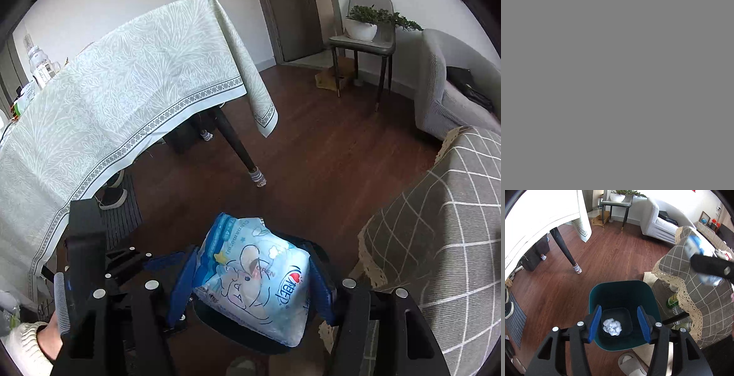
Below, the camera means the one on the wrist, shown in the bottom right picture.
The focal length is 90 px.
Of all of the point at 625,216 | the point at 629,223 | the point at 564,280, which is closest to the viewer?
the point at 564,280

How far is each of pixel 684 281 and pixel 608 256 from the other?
685mm

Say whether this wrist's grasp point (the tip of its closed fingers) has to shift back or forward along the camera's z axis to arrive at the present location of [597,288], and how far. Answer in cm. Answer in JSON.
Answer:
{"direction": "forward", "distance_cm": 16.6}

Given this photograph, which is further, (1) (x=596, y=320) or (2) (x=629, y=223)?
(2) (x=629, y=223)

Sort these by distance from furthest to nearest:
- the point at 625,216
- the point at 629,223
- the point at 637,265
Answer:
the point at 629,223 > the point at 625,216 > the point at 637,265

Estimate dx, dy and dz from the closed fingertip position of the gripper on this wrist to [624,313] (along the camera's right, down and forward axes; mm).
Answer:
(33, 140, 385)

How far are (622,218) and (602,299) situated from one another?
1.59 m

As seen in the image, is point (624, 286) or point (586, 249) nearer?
point (624, 286)

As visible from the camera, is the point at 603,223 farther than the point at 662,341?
Yes

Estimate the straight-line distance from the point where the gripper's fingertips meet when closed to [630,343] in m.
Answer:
0.21

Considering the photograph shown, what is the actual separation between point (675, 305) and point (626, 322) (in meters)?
0.30

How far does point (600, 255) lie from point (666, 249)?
894 mm

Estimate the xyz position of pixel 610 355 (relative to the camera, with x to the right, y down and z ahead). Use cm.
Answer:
(-5.0, 40.9, 38.7)

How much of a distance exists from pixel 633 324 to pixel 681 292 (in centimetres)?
36.7

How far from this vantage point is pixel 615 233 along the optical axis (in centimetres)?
103.7

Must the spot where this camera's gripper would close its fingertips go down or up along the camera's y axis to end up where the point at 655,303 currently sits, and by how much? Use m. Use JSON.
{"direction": "down", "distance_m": 0.030}

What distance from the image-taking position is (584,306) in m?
0.52

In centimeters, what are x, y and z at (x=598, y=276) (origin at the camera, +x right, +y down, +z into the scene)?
(-15.2, -5.9, 64.7)

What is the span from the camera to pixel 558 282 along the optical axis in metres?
0.57

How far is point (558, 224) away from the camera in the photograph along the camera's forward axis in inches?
8.18

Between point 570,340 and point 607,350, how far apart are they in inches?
7.36

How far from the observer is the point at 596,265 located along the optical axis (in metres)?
0.70

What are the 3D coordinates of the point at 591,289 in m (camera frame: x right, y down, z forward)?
(-0.191, 0.033, 0.585)

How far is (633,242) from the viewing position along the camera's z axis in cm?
95.7

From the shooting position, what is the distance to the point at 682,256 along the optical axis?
0.658ft

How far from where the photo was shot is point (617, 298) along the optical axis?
43.8 cm

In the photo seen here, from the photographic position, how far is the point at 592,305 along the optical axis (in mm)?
289
